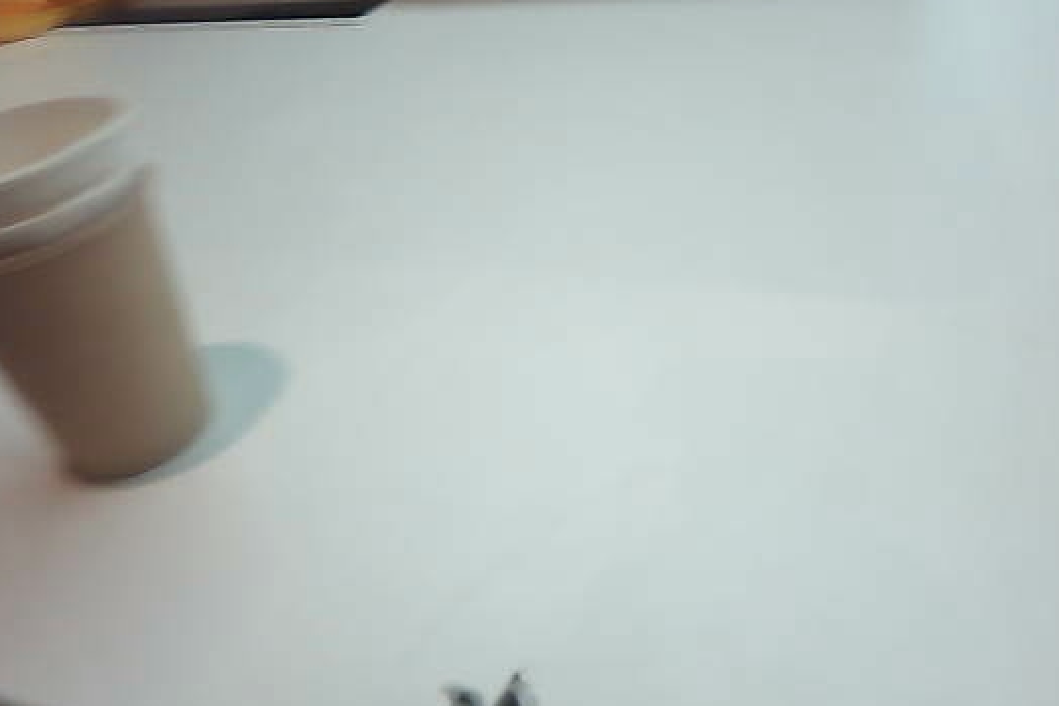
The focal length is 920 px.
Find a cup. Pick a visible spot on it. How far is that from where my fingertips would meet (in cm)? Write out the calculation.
Where the fingertips would meet: pixel (492, 699), depth ≈ 9.6 cm
Cup: pixel (41, 251), depth ≈ 27.1 cm
Ahead = object depth - fingertip depth = 27.1 - 9.6 = 17.5 cm
Right of the fingertips ≈ -14.8 cm
Down from the fingertips ≈ -6.3 cm
Distance = sqrt(ahead^2 + right^2 + down^2) = sqrt(17.5^2 + (-14.8)^2 + (-6.3)^2) = 23.8 cm
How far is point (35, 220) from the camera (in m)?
0.267
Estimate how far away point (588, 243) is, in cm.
41.2
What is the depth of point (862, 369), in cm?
31.6
